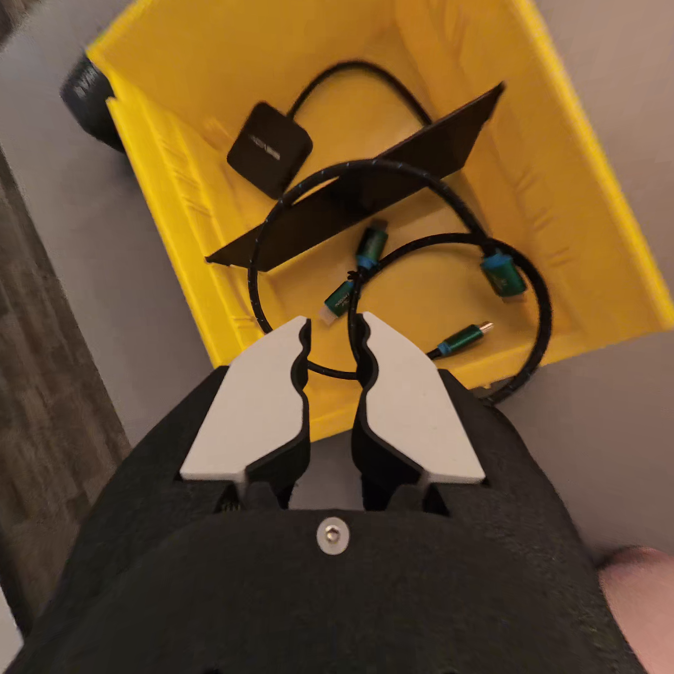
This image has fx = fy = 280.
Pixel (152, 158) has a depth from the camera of 18.8 cm.
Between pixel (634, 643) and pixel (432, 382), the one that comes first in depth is pixel (432, 382).
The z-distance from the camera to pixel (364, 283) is 23.6 cm.
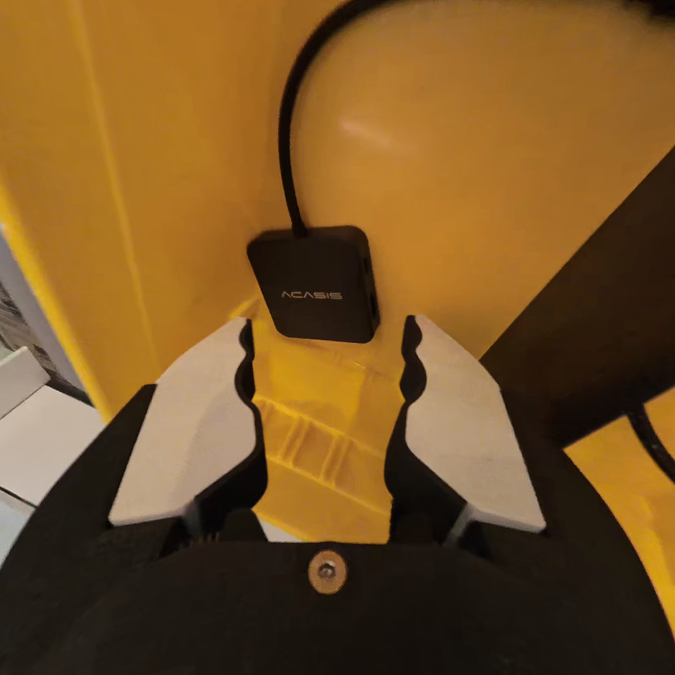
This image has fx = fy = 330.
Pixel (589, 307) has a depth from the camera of 10.4 cm.
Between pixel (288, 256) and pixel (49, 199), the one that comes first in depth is pixel (49, 199).
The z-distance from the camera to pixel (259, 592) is 4.7 cm.
